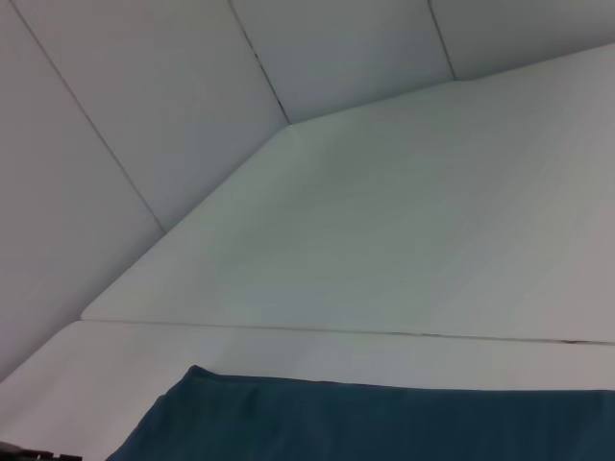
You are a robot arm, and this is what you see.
> In this picture, how far from the camera is the point at (43, 246)? Measure in centimeters. Use a full sentence.
The depth of the point at (43, 246) is 87.0 cm.
> In this picture, how far from the camera is the shirt @ (384, 423)? Measure in centimeters. Use a full sentence.
The depth of the shirt @ (384, 423) is 41.3 cm.
> In this picture, how far from the camera is the point at (82, 423)? Measure in centimeters. Use a full sentence.
The depth of the point at (82, 423) is 61.1 cm.
> In this picture, how far from the camera is the point at (189, 344)? Measure in centimeters. Use a full sentence.
The depth of the point at (189, 344) is 64.7 cm.
> In this picture, how far from the camera is the point at (556, 122)? Measure in centimeters. Use a full sentence.
The depth of the point at (556, 122) is 68.7 cm.
> In this picture, how far from the camera is the point at (217, 434)? Measure in centimeters. Use a full sentence.
The depth of the point at (217, 434) is 49.0 cm.
> Report the depth value at the point at (214, 27). Measure in centimeters. Use a full sentence.
The camera sees the point at (214, 27) at a depth of 112.4 cm.
> camera to the point at (348, 192) distance pls
Measure in centimeters. Use a full sentence.
Relative to the camera, the point at (348, 192) sits at a depth of 79.6 cm.
